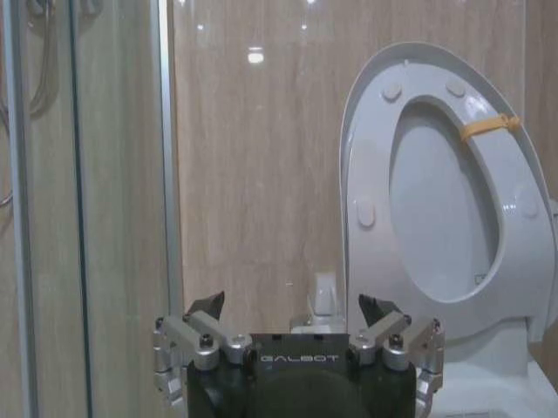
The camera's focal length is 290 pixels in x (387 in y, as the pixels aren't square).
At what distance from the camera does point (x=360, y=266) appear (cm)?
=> That's 48.5 centimeters.
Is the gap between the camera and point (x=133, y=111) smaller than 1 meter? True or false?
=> True
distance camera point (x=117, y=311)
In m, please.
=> Roughly 0.549 meters from the viewpoint.
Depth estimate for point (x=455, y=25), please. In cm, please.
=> It's 86.7 centimeters away.
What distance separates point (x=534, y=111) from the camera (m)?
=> The camera is 0.857 meters from point (x=534, y=111).
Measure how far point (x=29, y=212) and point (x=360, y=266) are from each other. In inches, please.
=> I'd say 18.8 inches.
